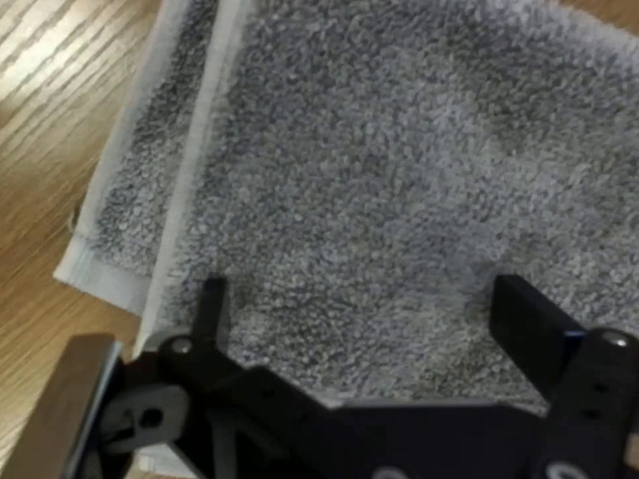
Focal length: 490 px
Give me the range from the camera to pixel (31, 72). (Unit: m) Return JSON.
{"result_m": 0.143}

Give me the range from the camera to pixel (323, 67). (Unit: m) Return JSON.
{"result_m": 0.145}

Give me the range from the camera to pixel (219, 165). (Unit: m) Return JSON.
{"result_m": 0.147}

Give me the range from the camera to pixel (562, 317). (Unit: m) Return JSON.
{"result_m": 0.134}

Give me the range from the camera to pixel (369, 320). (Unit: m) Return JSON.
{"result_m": 0.166}

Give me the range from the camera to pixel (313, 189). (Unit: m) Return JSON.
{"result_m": 0.152}

